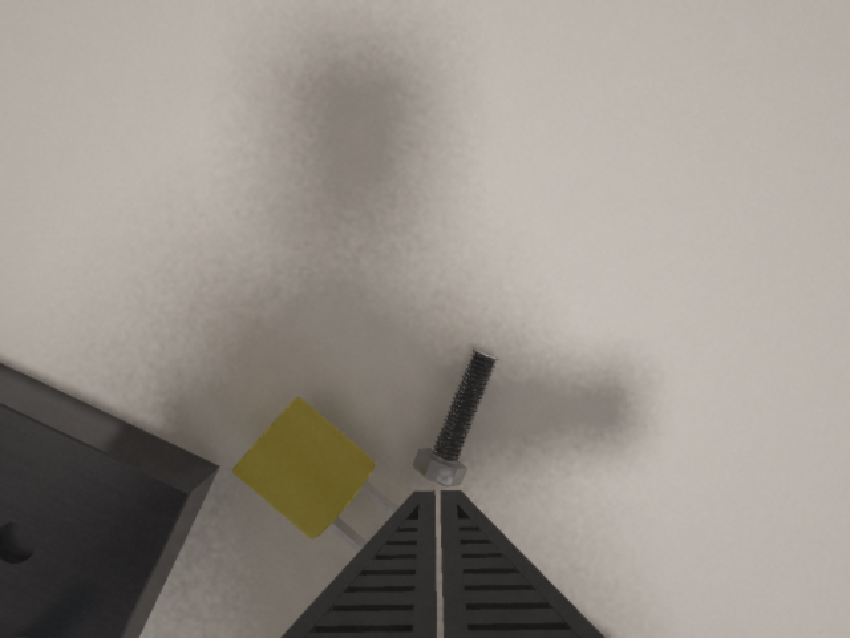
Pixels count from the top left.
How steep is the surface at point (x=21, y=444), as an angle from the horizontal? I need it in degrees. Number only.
0
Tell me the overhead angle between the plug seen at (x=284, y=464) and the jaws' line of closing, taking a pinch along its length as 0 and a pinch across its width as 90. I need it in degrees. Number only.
42
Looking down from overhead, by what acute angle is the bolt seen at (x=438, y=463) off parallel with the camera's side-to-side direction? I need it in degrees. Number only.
68
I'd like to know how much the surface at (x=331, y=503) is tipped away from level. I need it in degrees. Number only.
3
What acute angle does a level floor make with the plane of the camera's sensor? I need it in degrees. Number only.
3
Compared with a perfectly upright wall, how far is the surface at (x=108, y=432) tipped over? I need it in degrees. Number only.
0
